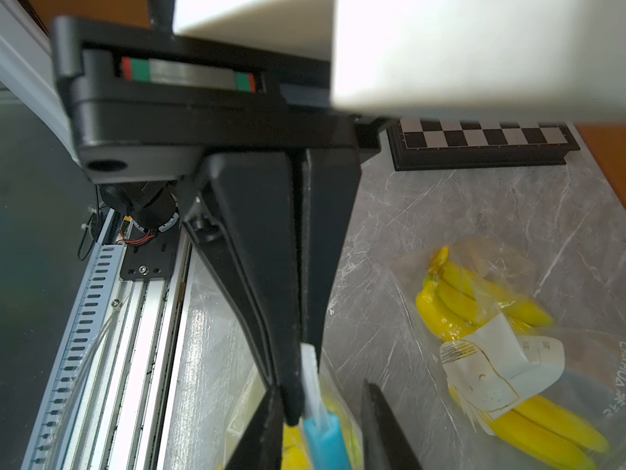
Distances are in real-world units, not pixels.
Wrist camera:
The segment joining the spot at pixel (40, 241) and the spot at pixel (71, 315) has a length of 5.3 in.
The vector from the spot at pixel (429, 410) to the spot at pixel (256, 251) has a length of 15.3 in.
Checking the spot at pixel (429, 410) against the spot at pixel (81, 312), the farther from the camera turns out to be the spot at pixel (81, 312).
The spot at pixel (71, 315) appears at a camera distance of 17.3 in.
Going straight from the spot at pixel (545, 397) to the spot at pixel (265, 404) covers 16.4 in.
Seen from the camera, of the spot at pixel (265, 404) and the spot at pixel (545, 397) the further one is the spot at pixel (545, 397).
